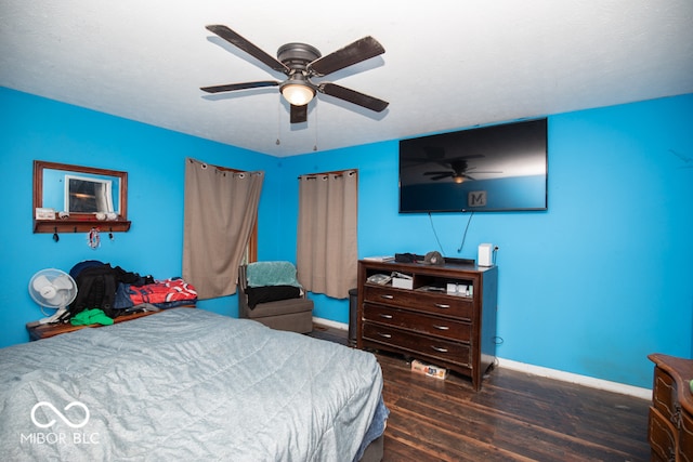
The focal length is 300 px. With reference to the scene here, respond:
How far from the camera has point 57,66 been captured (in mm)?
2158

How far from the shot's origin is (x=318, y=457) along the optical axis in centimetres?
124

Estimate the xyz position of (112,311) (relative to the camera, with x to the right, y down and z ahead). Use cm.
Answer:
(-214, 73, 275)

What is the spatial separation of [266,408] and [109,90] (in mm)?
2839

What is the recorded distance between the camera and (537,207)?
2.92 m

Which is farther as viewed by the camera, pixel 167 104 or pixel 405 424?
pixel 167 104

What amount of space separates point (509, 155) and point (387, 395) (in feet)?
8.38

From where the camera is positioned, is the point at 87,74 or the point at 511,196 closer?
the point at 87,74

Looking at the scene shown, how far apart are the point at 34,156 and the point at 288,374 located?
9.89 ft

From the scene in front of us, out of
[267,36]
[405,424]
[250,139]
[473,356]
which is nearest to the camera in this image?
[267,36]

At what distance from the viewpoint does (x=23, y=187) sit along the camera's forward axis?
2596mm

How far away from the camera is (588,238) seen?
2760 mm

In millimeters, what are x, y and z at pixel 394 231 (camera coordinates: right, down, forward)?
(619, 0, 3865)

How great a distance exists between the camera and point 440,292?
2.91 meters

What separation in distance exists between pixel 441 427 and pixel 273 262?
281cm

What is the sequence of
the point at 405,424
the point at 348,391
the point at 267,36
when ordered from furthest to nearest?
the point at 405,424 → the point at 267,36 → the point at 348,391

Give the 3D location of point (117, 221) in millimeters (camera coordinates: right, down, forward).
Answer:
(-2351, -100, 3090)

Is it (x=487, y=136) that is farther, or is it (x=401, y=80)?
(x=487, y=136)

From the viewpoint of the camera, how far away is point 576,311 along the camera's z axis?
9.21 feet

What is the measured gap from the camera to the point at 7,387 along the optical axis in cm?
121

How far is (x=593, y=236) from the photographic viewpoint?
274 cm

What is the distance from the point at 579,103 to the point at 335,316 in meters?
3.66

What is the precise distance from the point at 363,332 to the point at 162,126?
3267 millimetres
